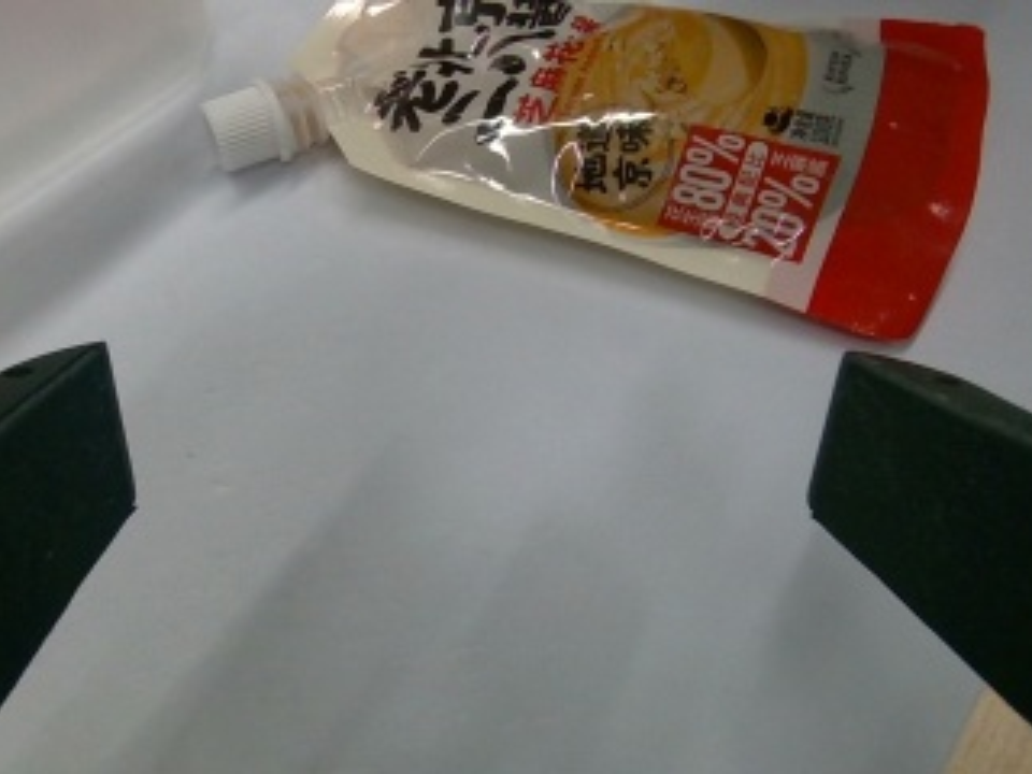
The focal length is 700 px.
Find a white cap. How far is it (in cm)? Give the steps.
Position in the image: (243, 114)
Edges: (216, 143), (282, 116)
Size in pixels = √((282 - 216)² + (143 - 116)²) = 71 px
Real size ≈ 1.7 cm
Distance = focal length · real size / size in pixels = 700 · 1.7 / 71 = 16.8 cm
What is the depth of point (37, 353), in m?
0.16
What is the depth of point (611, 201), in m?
0.15
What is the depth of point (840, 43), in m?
0.16
